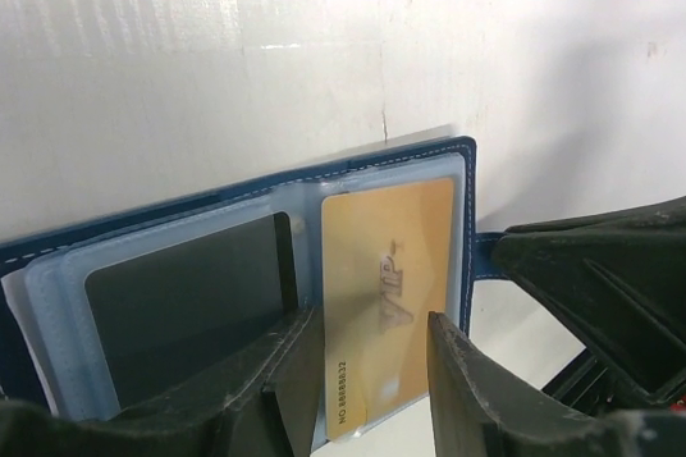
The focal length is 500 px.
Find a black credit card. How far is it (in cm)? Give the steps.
Pixel: (177, 307)
Opposite edges: (101, 341), (295, 280)
Apparent span = √((295 - 101)² + (341 - 280)²) = 203 px
Actual span ≈ 5.2 cm
Distance = focal length × actual span / apparent span = 500 × 5.2 / 203 = 12.8 cm
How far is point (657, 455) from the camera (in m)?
0.033
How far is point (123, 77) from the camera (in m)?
0.108
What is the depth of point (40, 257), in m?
0.101
